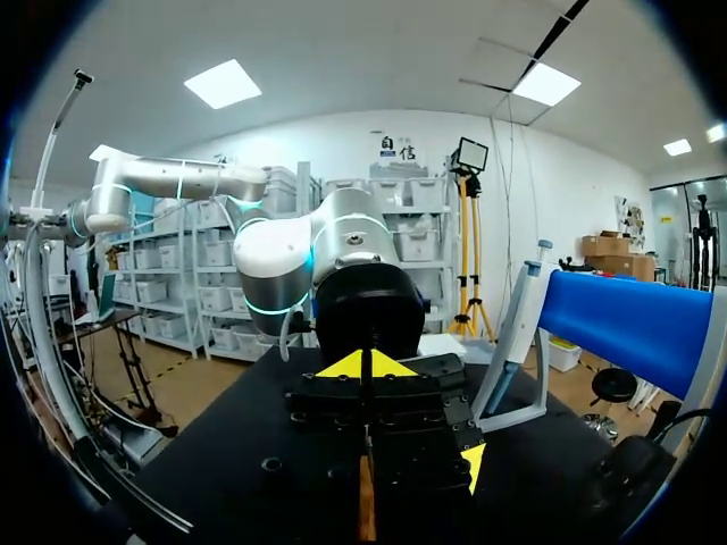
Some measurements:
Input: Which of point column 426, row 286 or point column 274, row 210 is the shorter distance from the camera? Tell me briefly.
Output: Point column 274, row 210 is nearer.
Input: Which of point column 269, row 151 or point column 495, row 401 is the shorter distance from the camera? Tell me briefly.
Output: Point column 495, row 401 is nearer.
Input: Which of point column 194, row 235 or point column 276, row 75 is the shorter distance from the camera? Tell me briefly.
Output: Point column 276, row 75 is nearer.
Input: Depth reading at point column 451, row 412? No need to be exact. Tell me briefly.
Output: Around 14 cm.
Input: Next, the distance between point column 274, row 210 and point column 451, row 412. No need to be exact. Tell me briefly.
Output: About 197 cm apart.
